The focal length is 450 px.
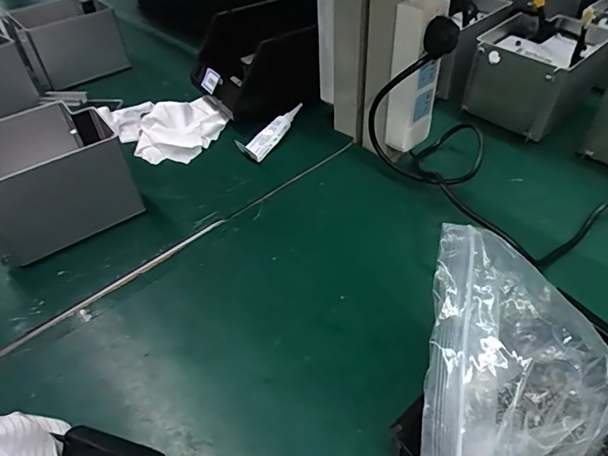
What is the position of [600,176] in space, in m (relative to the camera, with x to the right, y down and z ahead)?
(0.370, -0.064, 0.566)

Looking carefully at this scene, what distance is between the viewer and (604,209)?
507 mm

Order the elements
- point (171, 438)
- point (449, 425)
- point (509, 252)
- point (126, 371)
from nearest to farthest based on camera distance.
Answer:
point (449, 425), point (509, 252), point (171, 438), point (126, 371)

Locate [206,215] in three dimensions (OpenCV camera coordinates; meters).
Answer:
(-0.115, -0.015, 0.528)

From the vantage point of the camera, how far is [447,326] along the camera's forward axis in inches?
9.75

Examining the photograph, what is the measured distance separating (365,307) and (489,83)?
1.256 feet

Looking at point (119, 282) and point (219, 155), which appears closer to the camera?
point (119, 282)

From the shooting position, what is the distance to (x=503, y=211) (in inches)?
20.97

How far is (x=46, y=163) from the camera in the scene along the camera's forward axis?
1.433ft

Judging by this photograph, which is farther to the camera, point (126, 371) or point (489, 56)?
point (489, 56)

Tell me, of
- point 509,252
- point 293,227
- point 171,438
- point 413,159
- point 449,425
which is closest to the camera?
point 449,425

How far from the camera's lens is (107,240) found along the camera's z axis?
0.508 m

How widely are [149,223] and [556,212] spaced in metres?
0.473

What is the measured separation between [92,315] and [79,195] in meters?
0.130

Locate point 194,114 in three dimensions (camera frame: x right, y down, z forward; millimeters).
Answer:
(-163, -169, 670)

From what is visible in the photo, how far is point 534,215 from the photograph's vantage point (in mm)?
523

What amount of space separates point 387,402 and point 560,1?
705 mm

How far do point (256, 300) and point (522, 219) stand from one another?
0.318 metres

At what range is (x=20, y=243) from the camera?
0.463 m

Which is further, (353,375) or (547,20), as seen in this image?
(547,20)

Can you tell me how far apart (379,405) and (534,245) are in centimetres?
25.5

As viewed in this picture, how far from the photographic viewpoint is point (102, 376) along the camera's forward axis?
38.8cm

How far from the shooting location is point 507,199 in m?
0.545
